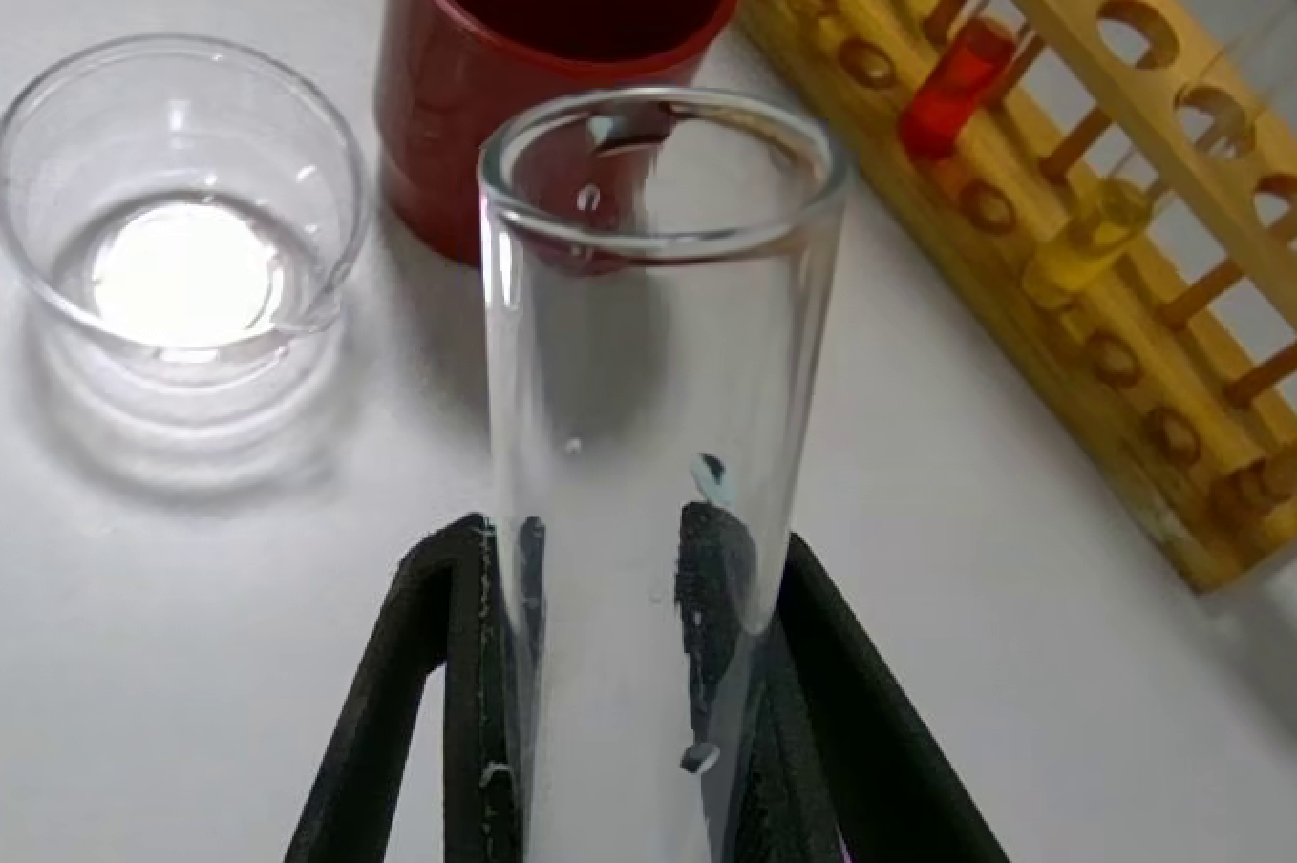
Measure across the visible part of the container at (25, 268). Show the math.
True size: about 8.8 cm
Edges: (81, 51), (287, 348)
Size in the image = sqrt((287 - 81)^2 + (348 - 51)^2) = 361 px
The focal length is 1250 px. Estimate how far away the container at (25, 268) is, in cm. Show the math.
Depth = focal length * true size / size in the image = 1250 * 8.8 / 361 = 30.5 cm
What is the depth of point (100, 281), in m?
0.327
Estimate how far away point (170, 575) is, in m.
0.305
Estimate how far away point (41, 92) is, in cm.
29.9
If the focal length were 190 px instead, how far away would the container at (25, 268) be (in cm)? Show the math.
Depth = focal length * true size / size in the image = 190 * 8.8 / 361 = 4.6 cm
